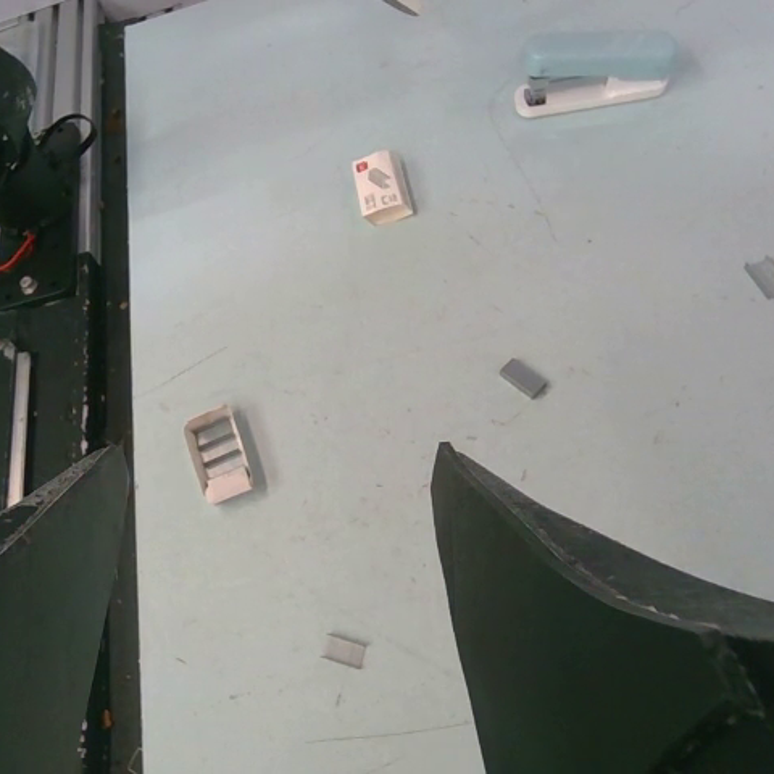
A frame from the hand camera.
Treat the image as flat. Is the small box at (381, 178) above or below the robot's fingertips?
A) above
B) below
A

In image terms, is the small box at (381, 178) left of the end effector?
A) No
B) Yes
A

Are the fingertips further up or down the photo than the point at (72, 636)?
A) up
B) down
A

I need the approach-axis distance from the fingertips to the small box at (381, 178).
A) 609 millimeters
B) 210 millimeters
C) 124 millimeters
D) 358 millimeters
D

